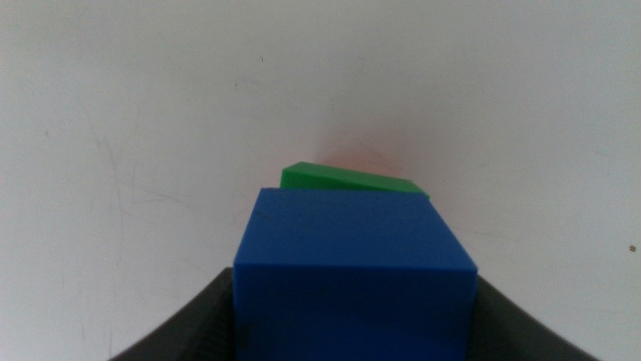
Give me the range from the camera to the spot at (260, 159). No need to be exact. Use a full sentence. The depth of the spot at (260, 159) is 24 cm.
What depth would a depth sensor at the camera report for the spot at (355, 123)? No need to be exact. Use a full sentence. The estimated depth of the spot at (355, 123) from the camera is 24 cm.
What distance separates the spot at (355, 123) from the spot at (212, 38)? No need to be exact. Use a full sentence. The spot at (355, 123) and the spot at (212, 38) sit about 9 cm from each other.
